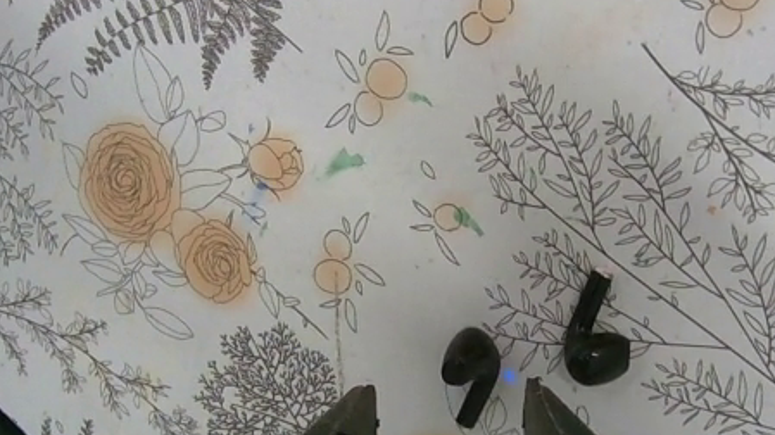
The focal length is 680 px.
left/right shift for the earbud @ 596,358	Right by 3.9 centimetres.
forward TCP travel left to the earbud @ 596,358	2.7 centimetres.
